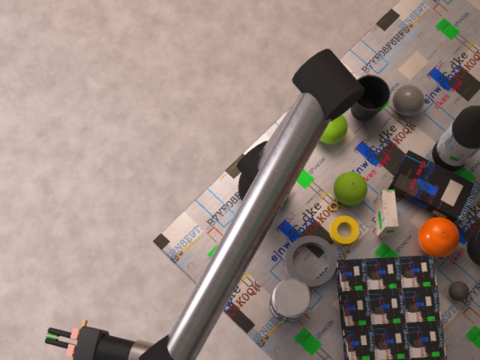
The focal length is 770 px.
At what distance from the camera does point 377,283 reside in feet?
4.956

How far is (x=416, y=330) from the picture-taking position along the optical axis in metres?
1.486

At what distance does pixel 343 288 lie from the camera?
1507mm

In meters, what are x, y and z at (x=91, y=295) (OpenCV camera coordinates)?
(-0.465, 0.360, 2.403)

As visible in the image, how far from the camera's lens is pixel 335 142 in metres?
1.613

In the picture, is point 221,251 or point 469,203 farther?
point 469,203

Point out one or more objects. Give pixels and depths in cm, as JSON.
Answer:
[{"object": "cup", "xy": [370, 97], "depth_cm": 166.4}, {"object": "box", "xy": [433, 187], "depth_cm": 158.3}]

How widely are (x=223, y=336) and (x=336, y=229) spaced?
3.018 feet

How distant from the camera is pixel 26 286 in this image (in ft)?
7.895

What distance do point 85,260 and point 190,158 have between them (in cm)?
47.2

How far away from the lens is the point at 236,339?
2.372 meters

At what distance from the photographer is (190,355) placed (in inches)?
51.96

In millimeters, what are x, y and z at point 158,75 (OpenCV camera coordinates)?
(-277, -357, 2619)

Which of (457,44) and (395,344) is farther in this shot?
(457,44)

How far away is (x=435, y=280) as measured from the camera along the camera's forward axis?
4.970ft

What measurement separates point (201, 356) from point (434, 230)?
106.8 centimetres

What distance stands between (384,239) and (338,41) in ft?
4.054
